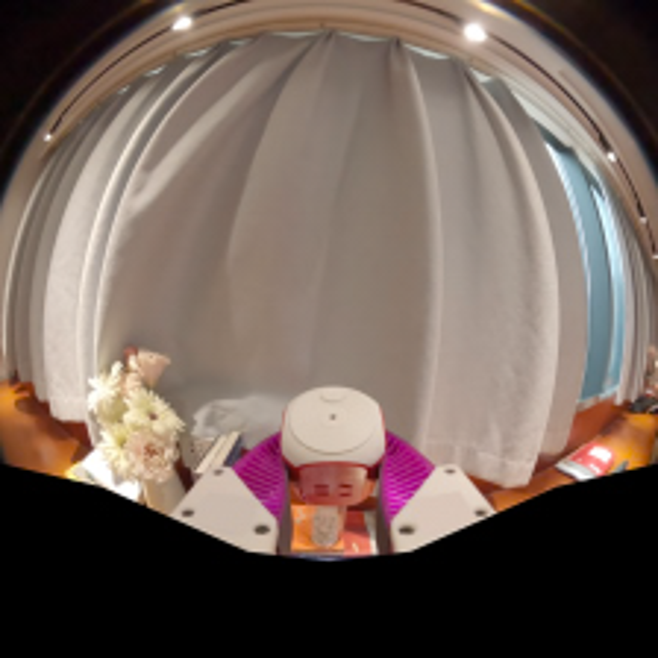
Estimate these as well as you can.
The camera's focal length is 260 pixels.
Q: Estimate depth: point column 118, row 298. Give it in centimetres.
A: 33.1cm
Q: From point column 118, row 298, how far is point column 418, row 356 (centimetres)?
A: 51.0cm
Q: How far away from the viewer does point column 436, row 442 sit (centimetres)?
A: 48.4cm
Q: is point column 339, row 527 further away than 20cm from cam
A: Yep
